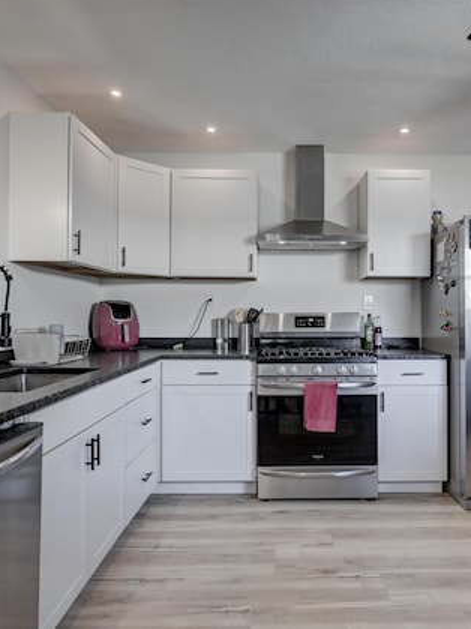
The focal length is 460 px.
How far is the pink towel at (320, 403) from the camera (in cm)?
285.4
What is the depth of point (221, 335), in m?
3.488
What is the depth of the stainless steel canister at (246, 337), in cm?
332.6
